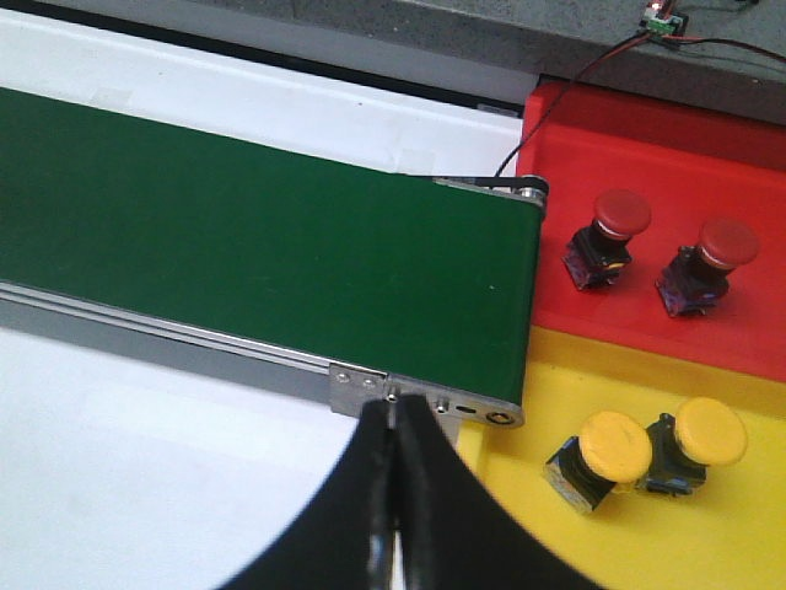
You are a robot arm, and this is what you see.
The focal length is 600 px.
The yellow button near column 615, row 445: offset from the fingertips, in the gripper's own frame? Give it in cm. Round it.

right 11 cm, then down 12 cm, then forward 17 cm

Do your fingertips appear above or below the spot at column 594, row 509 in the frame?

above

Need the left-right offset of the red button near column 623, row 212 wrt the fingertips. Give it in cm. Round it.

right 15 cm

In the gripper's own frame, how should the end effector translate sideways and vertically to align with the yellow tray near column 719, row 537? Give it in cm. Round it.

right 20 cm, then down 20 cm

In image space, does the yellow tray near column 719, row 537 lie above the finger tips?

no

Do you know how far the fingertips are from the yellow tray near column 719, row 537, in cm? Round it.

34 cm

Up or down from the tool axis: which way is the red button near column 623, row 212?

down

